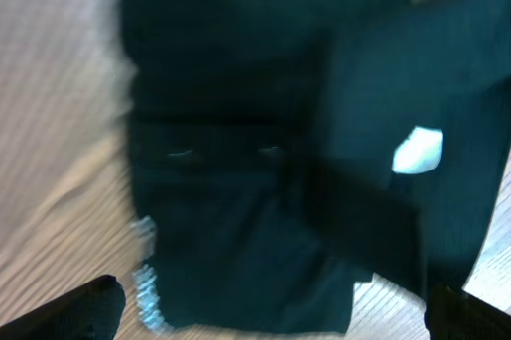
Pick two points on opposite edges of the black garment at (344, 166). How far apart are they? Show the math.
True size ≈ 25.6 cm
Edges: (131, 166), (503, 166)
Apparent size = 503 − 131 = 372 px
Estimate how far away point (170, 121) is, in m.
0.20
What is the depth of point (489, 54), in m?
0.20
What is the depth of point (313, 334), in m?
0.27
